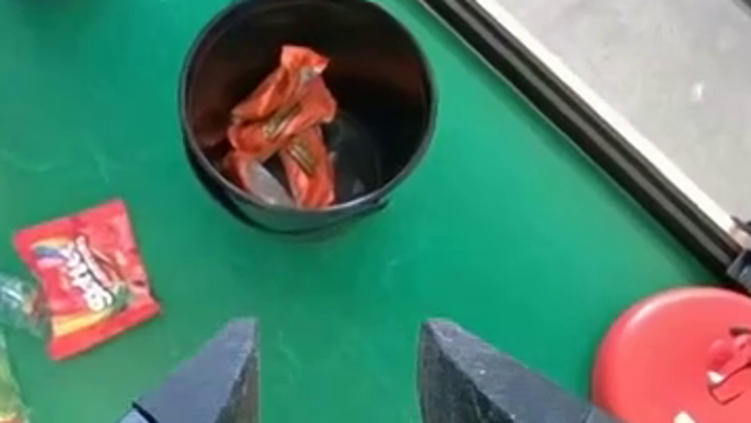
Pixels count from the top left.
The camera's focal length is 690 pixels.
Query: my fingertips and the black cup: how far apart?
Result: 35.4 cm
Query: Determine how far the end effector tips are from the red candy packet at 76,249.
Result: 39.3 cm
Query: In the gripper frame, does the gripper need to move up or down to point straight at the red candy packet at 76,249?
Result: down
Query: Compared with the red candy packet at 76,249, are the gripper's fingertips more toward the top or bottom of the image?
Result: bottom
